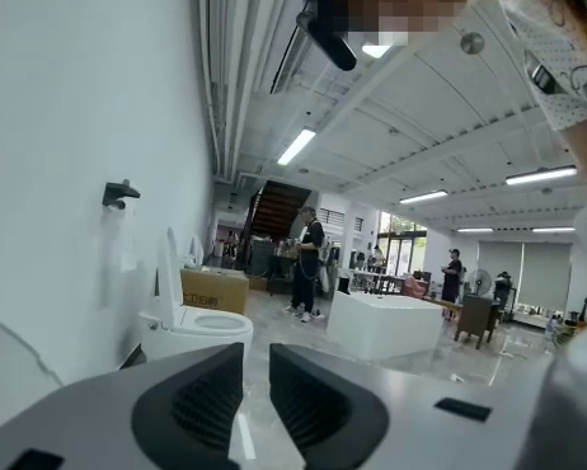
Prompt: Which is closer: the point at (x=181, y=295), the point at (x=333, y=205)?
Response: point at (x=181, y=295)

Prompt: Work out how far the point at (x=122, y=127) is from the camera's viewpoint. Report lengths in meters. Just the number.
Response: 0.58

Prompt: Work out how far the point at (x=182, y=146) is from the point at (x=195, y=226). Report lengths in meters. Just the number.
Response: 1.64

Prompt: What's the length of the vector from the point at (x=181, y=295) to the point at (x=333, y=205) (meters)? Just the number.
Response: 4.42

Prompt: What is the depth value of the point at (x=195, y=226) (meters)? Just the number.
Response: 2.88

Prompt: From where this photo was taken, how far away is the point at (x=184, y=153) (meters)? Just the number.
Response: 1.64

